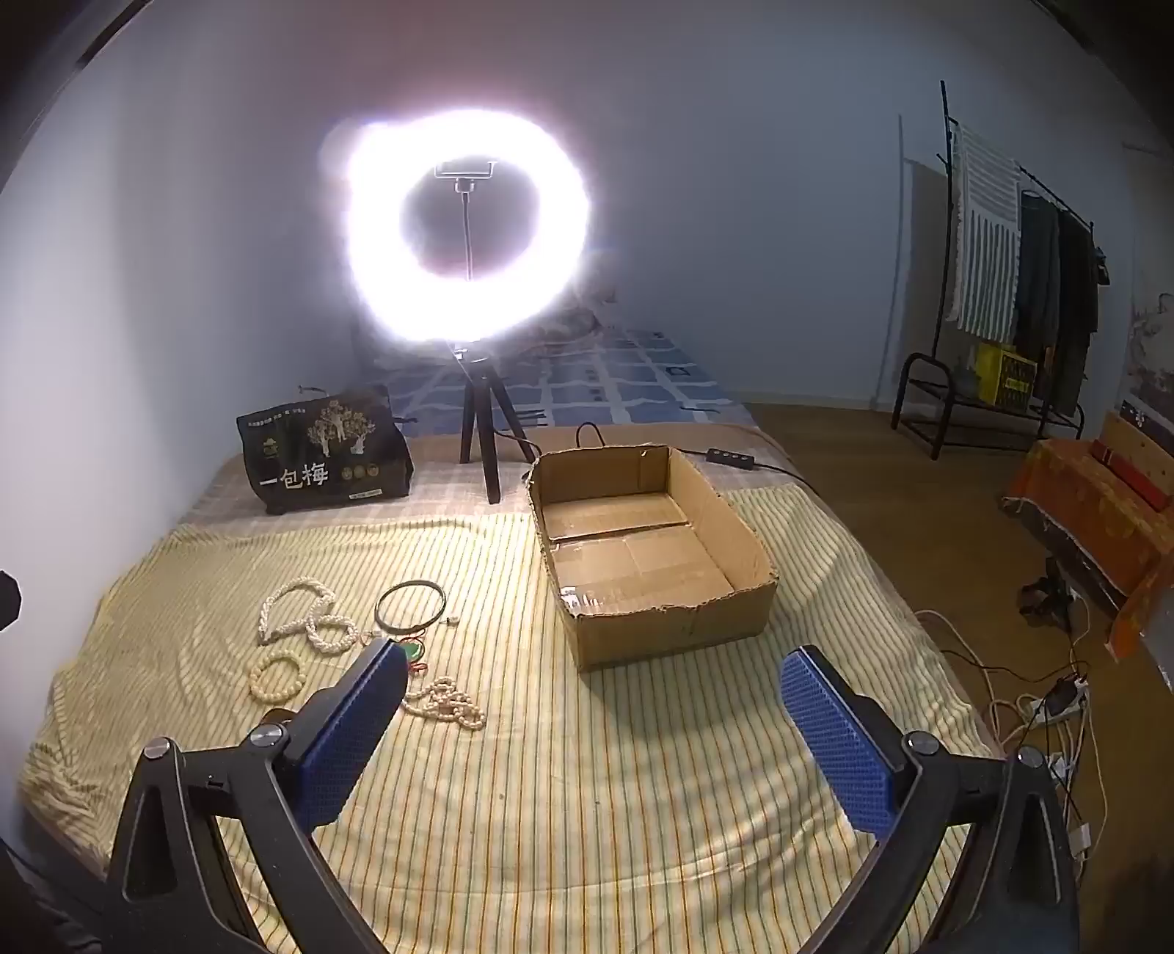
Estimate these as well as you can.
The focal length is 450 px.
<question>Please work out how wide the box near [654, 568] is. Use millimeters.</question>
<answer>about 190 mm</answer>
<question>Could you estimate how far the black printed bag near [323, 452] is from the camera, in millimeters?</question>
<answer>about 519 mm</answer>
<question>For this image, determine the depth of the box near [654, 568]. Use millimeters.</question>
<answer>about 430 mm</answer>
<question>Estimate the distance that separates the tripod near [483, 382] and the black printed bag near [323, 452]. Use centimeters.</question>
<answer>about 23.4 cm</answer>
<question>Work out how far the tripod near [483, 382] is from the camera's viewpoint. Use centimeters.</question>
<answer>about 53.8 cm</answer>
